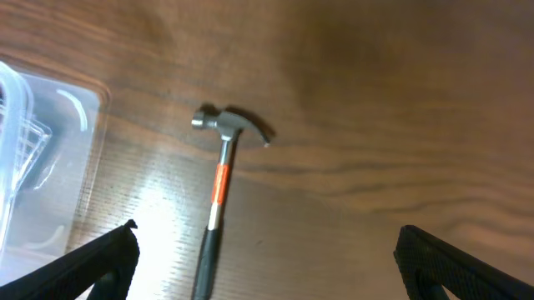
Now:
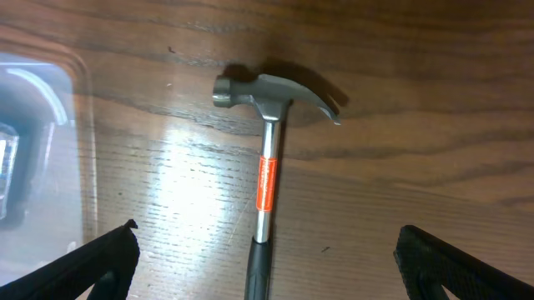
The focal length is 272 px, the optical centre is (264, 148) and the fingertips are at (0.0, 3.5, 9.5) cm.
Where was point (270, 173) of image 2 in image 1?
[223, 176]
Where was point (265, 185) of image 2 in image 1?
[219, 183]
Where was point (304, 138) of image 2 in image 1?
[247, 157]
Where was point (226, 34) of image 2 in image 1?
[205, 87]
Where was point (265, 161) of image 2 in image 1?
[220, 166]
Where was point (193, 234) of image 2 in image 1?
[161, 224]
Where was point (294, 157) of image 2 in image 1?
[240, 169]
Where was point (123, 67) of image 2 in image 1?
[135, 99]
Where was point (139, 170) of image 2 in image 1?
[130, 170]
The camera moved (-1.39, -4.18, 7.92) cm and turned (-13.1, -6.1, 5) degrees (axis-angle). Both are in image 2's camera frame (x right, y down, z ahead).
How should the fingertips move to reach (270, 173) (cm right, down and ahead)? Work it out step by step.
In image 1: (223, 176)
Lens distortion: small
With the camera's turn undone = (223, 176) rotated by (13.1, 6.1, -5) degrees = (252, 116)
Parallax in y = 116 − 173 = -57 px
Pixels from centre = 116 − 148 = -32 px
Depth = (focal length × move down − pixels from centre × move ahead) ÷ parallax = (272 × (-4.18) − (-32) × 7.92) ÷ (-57) = (-1136.96 − (-253.44)) ÷ (-57) = -883.52 ÷ (-57) = 15.5 cm
Right of the camera = (x − centre x) × depth ÷ focal length = (270 − 264) × 15.5 ÷ 272 = 0.3 cm
Down from the camera = (y − centre y) × depth ÷ focal length = (173 − 148) × 15.5 ÷ 272 = 1.4 cm
From the fingertips = (right, down, depth) − fingertips = (0.3, 1.4, 15.5) − (0.0, 3.5, 9.5) = (0.3, -2.1, 6.0) cm
Between the fingers? no
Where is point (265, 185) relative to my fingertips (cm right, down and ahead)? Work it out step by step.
In image 1: (219, 183)
Lens distortion: small
With the camera's turn undone = (219, 183) rotated by (13.1, 6.1, -5) degrees = (249, 123)
Parallax in y = 123 − 185 = -62 px
Pixels from centre = 123 − 148 = -25 px
Depth = (focal length × move down − pixels from centre × move ahead) ÷ parallax = (272 × (-4.18) − (-25) × 7.92) ÷ (-62) = (-1136.96 − (-198)) ÷ (-62) = -938.96 ÷ (-62) = 15.1 cm
Right of the camera = (x − centre x) × depth ÷ focal length = (265 − 264) × 15.1 ÷ 272 = 0.1 cm
Down from the camera = (y − centre y) × depth ÷ focal length = (185 − 148) × 15.1 ÷ 272 = 2.1 cm
From the fingertips = (right, down, depth) − fingertips = (0.1, 2.1, 15.1) − (0.0, 3.5, 9.5) = (0.1, -1.4, 5.6) cm
Between the fingers? no
